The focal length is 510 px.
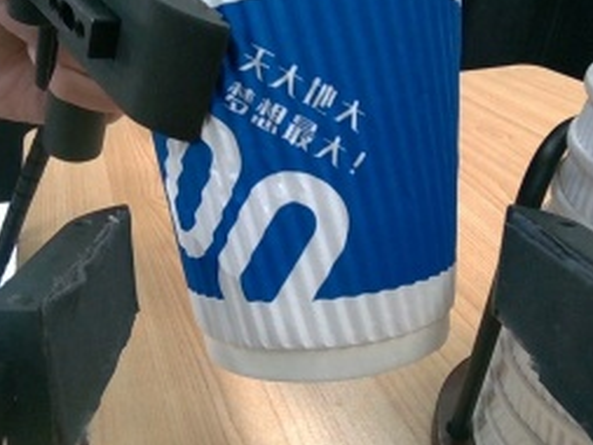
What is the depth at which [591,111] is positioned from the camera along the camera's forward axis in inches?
5.13

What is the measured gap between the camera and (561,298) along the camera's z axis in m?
0.095

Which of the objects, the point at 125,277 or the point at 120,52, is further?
the point at 125,277

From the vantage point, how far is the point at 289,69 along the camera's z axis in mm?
69

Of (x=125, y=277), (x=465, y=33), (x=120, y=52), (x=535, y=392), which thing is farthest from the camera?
(x=465, y=33)

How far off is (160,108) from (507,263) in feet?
0.258

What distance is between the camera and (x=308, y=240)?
7.6 centimetres

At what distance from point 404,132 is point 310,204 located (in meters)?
0.017

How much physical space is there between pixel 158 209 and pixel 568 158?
0.266 m

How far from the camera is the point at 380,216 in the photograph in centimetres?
7.7

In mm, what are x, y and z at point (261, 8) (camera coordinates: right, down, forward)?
(-5, -29, 68)

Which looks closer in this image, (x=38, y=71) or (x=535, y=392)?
(x=38, y=71)

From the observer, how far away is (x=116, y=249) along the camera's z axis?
3.93 inches

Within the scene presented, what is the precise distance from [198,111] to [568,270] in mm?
70

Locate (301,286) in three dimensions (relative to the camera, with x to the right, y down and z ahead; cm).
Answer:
(0.1, 1.0, 7.8)

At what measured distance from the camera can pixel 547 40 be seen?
1.433 metres

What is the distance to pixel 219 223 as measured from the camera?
79 mm

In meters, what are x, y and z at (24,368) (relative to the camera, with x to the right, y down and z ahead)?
(-0.040, 0.022, 0.074)

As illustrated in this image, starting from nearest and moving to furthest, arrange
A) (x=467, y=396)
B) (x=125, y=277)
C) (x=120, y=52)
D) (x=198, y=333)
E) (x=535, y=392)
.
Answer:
1. (x=120, y=52)
2. (x=125, y=277)
3. (x=535, y=392)
4. (x=467, y=396)
5. (x=198, y=333)

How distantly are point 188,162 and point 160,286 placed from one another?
216 mm

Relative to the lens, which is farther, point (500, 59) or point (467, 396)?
point (500, 59)

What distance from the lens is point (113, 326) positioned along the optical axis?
0.098 m
